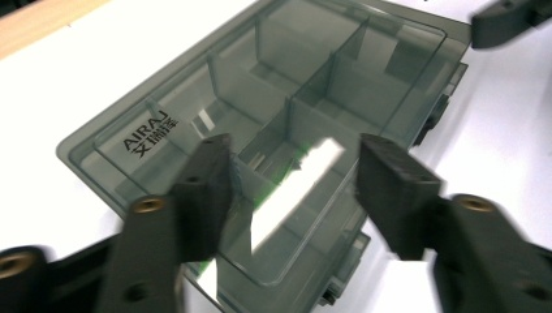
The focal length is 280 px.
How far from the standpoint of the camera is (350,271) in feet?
0.394

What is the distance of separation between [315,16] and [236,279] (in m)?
0.192

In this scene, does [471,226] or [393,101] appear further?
[393,101]

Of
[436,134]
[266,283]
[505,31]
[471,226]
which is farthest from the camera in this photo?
[436,134]

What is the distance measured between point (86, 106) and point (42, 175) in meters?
0.057

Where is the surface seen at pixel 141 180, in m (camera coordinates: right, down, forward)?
(-0.082, 0.015, 0.172)

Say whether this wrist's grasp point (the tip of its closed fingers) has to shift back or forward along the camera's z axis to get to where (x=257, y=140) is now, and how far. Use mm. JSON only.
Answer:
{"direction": "forward", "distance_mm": 39}

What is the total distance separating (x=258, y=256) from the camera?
151mm

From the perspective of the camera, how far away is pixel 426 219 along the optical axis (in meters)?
0.071

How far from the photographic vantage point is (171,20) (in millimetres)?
258

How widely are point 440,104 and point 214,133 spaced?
14.3 cm

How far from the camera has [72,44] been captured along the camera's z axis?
9.38 inches

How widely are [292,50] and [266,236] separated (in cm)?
12.6

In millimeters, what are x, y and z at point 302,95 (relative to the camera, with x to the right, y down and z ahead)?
(16, -36, 170)

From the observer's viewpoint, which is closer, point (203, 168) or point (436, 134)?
point (203, 168)

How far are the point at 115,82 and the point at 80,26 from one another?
0.086 m

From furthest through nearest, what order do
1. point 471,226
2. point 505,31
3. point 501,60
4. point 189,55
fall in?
point 501,60, point 189,55, point 505,31, point 471,226

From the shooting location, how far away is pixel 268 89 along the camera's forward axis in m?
0.163

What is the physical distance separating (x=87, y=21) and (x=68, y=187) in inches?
6.68

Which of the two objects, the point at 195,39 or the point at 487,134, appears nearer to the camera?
the point at 487,134

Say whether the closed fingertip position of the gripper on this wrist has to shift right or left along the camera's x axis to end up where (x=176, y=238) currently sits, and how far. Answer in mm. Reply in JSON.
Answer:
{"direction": "left", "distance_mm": 31}

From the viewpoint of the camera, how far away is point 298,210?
0.540 feet

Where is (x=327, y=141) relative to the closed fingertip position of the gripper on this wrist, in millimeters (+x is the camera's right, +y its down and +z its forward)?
(20, -11, 52)

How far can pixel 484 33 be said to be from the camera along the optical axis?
0.112 m

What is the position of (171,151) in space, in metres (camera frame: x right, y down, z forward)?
(-0.068, -0.003, 0.183)

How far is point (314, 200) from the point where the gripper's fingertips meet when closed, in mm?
63

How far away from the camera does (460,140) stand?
195 mm
